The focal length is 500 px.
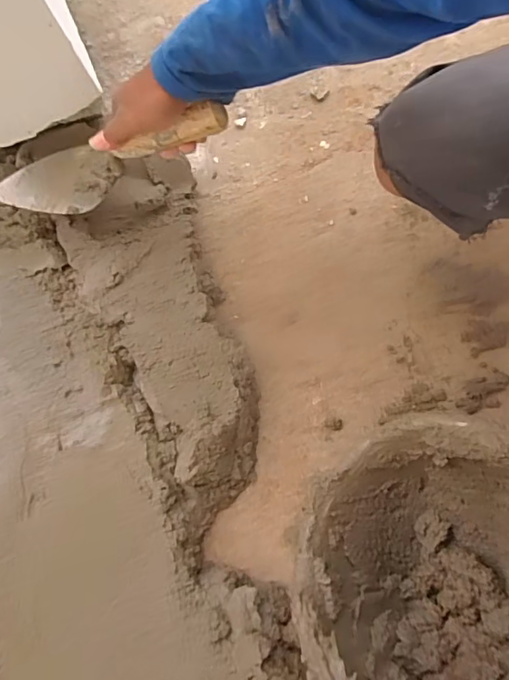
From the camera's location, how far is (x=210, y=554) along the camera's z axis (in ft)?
1.897

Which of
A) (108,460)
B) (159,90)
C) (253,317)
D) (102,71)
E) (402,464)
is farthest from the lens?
(102,71)

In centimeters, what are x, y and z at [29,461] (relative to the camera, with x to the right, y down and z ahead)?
(-24.5, 13.1, 58.4)

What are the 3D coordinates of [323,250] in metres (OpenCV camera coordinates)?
(0.091, -0.116, 0.637)

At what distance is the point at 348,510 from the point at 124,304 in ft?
1.103

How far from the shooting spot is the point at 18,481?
581 millimetres

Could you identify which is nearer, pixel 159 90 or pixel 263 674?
pixel 159 90

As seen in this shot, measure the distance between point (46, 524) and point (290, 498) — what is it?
0.871 feet

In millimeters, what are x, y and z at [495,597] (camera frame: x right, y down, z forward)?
(223, 236, 460)

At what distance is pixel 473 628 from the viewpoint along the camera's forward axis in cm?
47.1

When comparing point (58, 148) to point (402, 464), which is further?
point (58, 148)

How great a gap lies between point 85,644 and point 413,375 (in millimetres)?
452

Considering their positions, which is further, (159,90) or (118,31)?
(118,31)

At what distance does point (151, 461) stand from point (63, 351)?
0.546ft

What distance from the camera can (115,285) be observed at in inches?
23.68

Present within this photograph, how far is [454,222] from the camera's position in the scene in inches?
19.39

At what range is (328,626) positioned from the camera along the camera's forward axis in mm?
443

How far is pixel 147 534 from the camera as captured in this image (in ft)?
1.823

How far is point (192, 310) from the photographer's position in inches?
23.26

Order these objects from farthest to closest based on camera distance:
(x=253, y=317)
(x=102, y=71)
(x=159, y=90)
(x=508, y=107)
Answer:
1. (x=102, y=71)
2. (x=253, y=317)
3. (x=159, y=90)
4. (x=508, y=107)

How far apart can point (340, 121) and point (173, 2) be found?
12.61 inches

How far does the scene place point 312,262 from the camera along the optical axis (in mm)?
637

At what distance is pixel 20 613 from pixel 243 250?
1.527 ft
